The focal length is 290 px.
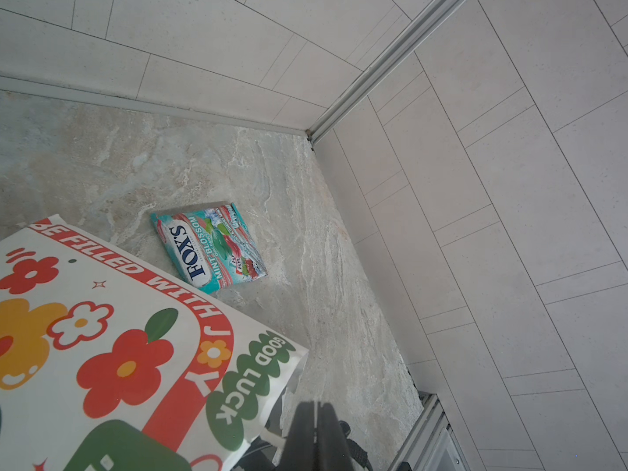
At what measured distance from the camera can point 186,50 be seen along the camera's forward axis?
0.48 meters

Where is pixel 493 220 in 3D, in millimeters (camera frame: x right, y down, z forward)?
(371, -27, 611)

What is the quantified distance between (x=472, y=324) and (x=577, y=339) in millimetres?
177

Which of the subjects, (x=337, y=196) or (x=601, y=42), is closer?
(x=601, y=42)

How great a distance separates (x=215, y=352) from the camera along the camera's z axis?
184 millimetres

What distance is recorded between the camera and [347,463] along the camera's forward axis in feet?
0.20

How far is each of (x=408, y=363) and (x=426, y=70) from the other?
66.6 centimetres

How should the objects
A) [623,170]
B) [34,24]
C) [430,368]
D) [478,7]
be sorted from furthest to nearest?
[430,368]
[478,7]
[623,170]
[34,24]

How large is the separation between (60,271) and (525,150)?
2.319ft

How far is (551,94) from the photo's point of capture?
1.752 feet

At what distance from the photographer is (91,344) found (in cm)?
17.8

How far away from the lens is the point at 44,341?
0.18 meters

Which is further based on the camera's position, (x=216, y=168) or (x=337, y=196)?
(x=337, y=196)

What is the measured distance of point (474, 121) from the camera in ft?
2.01

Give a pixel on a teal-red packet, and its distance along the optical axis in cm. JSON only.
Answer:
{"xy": [209, 247], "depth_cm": 45.6}

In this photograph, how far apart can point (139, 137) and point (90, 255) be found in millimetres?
305

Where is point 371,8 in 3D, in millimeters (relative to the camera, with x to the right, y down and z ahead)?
(108, -395, 567)

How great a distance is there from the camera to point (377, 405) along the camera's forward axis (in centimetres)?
58.3

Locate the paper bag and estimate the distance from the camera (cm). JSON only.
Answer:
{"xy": [53, 355], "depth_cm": 17.1}
